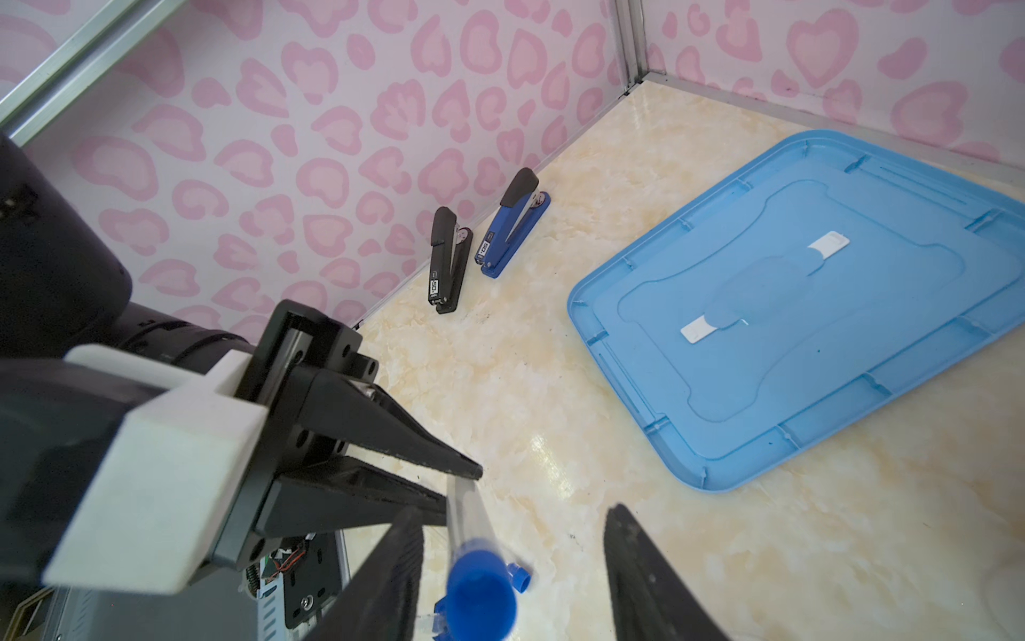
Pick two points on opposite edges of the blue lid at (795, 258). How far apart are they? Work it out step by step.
Actual span: about 26.5 cm
Edges: (741, 167), (882, 404)
Span in pixels = sqrt((882 - 741)^2 + (404 - 167)^2) = 276 px
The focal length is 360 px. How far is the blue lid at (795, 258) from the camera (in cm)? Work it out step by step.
Distance = focal length * actual span / span in pixels = 360 * 26.5 / 276 = 34.6 cm
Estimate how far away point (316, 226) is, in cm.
57.0
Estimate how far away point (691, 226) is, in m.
0.413
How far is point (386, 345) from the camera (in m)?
0.556
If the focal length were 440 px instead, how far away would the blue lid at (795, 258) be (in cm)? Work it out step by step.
Distance = focal length * actual span / span in pixels = 440 * 26.5 / 276 = 42.2 cm
